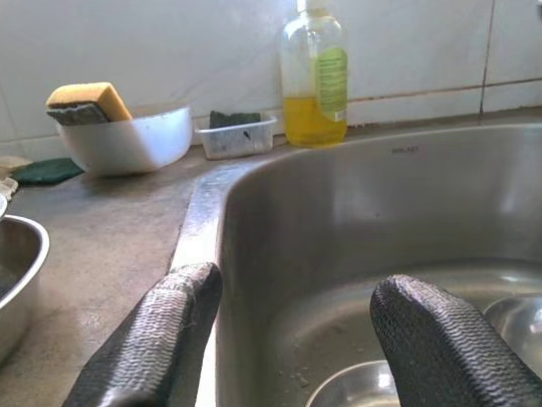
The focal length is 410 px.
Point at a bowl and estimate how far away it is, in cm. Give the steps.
Location: (137, 146)
Edges: (71, 153), (191, 136)
Span in pixels = sqrt((191 - 71)^2 + (153 - 136)^2) = 121 px
True span ≈ 11.8 cm
Depth = focal length * true span / span in pixels = 410 * 11.8 / 121 = 40.0 cm
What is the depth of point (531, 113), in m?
0.494
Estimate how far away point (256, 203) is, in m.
0.390
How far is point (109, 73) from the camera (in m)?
0.467
